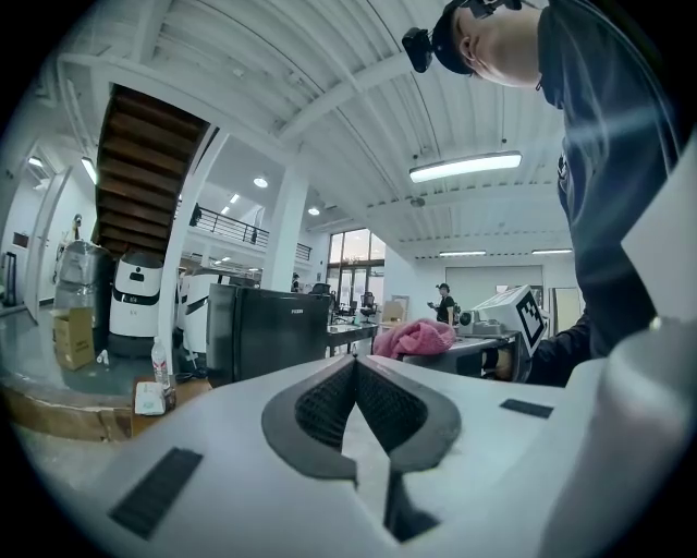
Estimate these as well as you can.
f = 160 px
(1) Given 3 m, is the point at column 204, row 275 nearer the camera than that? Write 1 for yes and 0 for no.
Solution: 1
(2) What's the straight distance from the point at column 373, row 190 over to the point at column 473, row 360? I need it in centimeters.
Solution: 278.4 cm
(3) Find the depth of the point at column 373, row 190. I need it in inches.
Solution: 97.7 in
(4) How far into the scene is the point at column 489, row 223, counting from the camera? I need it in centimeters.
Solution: 284.5 cm
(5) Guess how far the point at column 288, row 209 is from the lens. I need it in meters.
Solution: 1.543 m
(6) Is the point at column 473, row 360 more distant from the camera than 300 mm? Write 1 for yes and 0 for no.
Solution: 0
